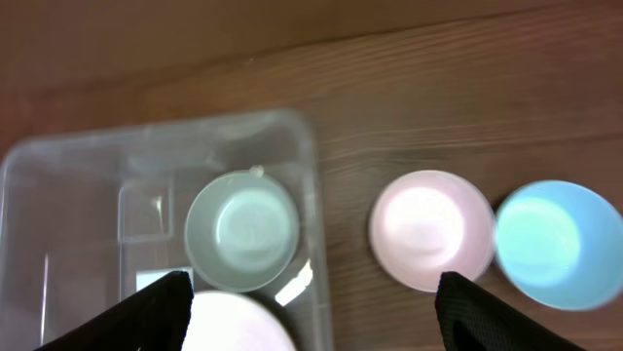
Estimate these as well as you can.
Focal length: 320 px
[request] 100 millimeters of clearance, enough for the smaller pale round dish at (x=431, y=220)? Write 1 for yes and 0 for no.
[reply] 0
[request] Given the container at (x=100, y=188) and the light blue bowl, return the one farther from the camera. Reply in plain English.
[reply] My answer is the container.
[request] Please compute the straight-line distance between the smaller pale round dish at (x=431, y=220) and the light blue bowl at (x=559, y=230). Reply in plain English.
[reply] Around 136 millimeters.
